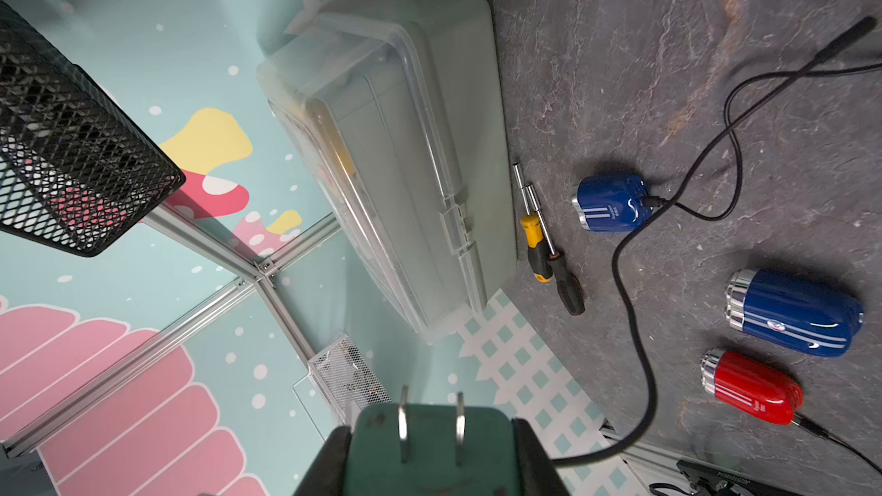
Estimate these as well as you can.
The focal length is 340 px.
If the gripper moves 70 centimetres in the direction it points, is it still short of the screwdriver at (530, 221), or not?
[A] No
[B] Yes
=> A
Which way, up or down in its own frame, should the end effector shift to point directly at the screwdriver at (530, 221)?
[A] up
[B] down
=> B
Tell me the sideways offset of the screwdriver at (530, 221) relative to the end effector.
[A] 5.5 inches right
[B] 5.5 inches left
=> A
